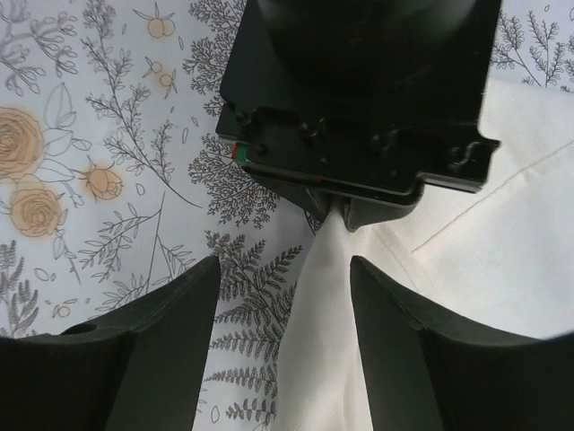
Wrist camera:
range delta point column 289, row 317 minus point column 449, row 377: 14 centimeters
farthest of point column 99, row 46 and point column 252, row 122: point column 99, row 46
camera range to point column 541, row 257: 21 centimeters
depth at point column 369, row 136: 10 centimeters
true distance point column 449, row 377 to point column 99, row 46: 23 centimeters
